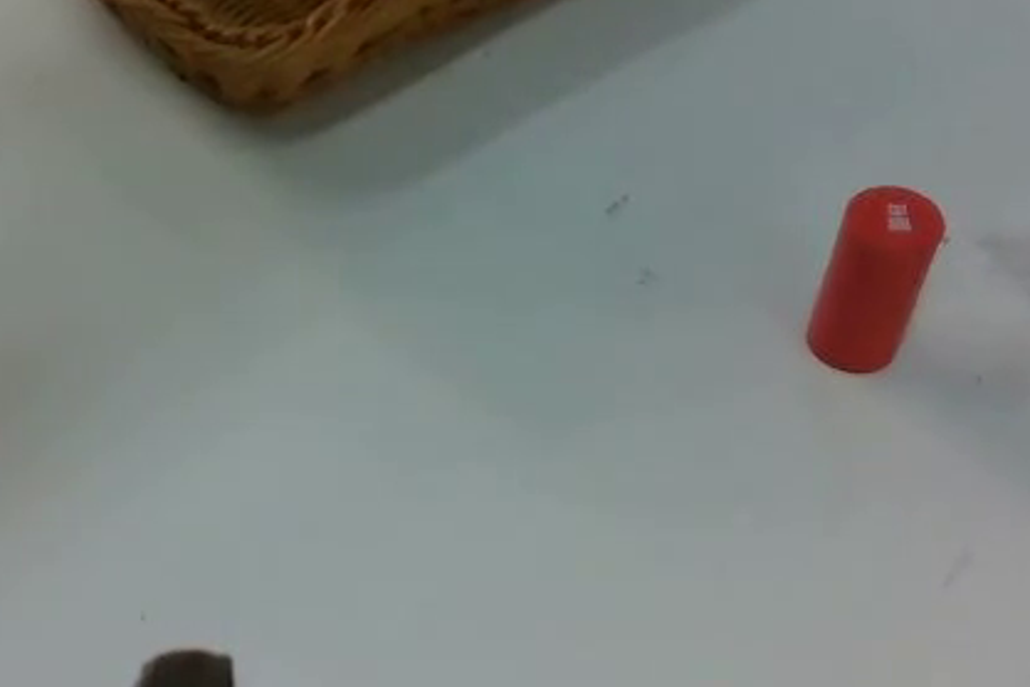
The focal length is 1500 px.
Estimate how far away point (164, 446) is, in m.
0.488
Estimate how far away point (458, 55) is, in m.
0.612
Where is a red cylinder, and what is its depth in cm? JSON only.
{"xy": [895, 228], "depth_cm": 45.6}
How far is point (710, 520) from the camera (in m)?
0.463
